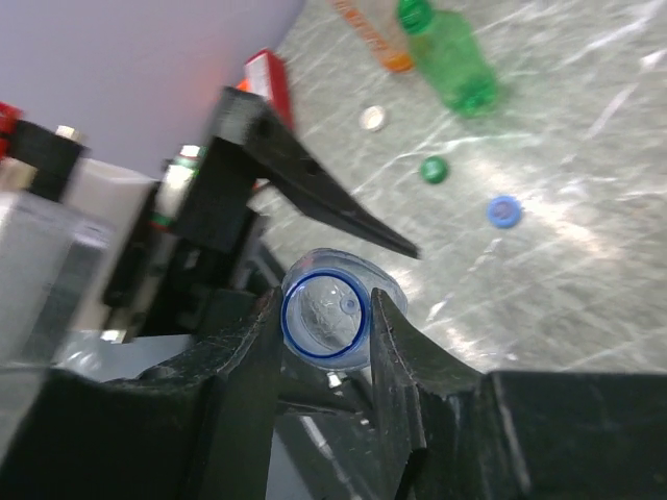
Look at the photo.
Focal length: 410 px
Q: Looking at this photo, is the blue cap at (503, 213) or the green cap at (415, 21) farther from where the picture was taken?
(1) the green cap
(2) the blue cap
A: (2) the blue cap
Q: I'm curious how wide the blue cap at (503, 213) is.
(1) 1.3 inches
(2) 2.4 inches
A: (1) 1.3 inches
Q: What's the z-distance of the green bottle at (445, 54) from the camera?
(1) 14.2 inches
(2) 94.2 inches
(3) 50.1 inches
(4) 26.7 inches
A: (1) 14.2 inches
